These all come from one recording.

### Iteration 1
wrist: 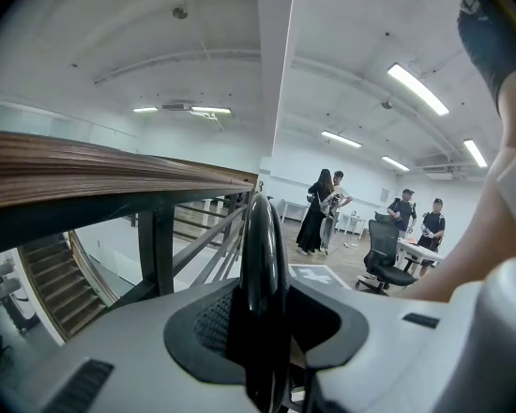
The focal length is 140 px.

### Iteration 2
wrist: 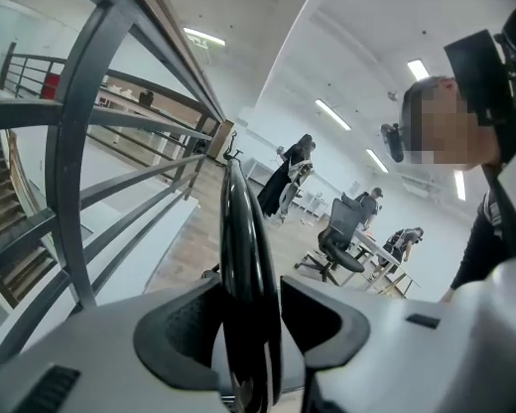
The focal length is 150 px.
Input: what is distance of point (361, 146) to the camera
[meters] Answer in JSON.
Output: {"answer_m": 4.92}
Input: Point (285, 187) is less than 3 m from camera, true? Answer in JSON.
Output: {"answer": true}
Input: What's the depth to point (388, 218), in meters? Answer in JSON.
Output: {"answer_m": 4.68}
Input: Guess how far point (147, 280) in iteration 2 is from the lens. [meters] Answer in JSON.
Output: {"answer_m": 0.65}
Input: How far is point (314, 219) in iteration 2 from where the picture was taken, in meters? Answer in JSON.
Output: {"answer_m": 5.37}
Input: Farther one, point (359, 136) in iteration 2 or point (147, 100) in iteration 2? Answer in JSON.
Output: {"answer": "point (359, 136) in iteration 2"}
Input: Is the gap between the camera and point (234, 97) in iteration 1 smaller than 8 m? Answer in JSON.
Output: {"answer": true}
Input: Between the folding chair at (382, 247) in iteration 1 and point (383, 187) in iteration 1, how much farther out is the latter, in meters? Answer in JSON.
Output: {"answer_m": 3.34}
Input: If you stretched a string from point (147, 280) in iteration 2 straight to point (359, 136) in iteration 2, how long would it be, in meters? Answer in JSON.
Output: {"answer_m": 6.24}
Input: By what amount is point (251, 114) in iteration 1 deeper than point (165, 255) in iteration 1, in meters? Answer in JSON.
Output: {"answer_m": 3.92}
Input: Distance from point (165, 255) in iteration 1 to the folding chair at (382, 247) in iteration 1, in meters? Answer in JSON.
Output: {"answer_m": 2.22}
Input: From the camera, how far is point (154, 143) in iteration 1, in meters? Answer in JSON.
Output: {"answer_m": 5.09}
